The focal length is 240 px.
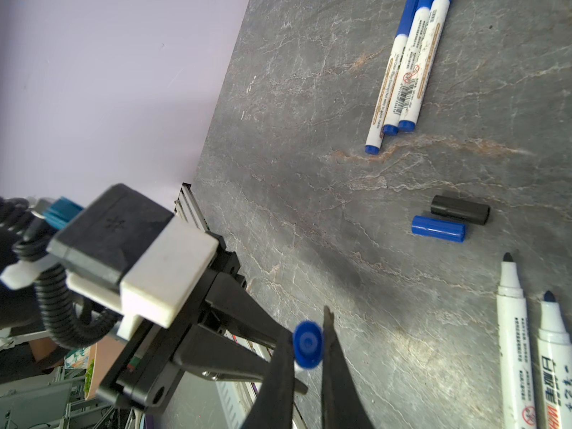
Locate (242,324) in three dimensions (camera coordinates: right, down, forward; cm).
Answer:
(-2.6, 6.4, 15.5)

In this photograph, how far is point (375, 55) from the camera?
0.795 ft

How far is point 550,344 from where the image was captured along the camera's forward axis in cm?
11.8

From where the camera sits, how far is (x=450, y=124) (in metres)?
0.18

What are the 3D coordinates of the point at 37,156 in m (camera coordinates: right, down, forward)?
(-0.512, -0.114, 0.541)

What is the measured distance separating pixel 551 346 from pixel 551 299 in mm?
23

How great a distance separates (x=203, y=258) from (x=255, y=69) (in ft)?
1.48

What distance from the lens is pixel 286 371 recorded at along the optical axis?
0.07m

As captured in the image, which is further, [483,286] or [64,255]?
[483,286]

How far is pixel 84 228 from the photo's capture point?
88 mm

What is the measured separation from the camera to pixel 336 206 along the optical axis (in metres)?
0.26

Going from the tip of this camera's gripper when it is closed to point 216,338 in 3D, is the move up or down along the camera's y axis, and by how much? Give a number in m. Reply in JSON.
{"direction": "down", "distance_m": 0.019}

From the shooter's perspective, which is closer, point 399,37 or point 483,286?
point 483,286

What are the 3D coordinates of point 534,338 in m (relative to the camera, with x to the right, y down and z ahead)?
(0.145, 0.068, 0.131)

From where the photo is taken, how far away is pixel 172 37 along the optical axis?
0.53m

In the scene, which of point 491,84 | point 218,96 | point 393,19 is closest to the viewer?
point 491,84

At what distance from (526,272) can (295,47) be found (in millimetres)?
378

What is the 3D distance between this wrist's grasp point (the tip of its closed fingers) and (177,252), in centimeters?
5.9

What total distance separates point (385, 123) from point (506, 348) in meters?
0.17

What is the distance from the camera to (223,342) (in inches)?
5.74

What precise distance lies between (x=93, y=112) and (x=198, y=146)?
214 mm

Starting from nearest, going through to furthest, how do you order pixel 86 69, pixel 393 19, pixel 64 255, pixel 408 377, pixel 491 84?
pixel 64 255 < pixel 491 84 < pixel 408 377 < pixel 393 19 < pixel 86 69

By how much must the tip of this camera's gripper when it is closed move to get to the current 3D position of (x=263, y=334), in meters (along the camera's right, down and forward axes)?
(-0.020, 0.023, 0.059)

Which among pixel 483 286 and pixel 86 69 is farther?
pixel 86 69

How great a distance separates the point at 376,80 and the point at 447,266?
18.0cm

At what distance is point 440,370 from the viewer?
6.51 inches

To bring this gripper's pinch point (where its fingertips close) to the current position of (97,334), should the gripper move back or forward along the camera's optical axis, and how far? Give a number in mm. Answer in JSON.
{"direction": "forward", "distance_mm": 47}
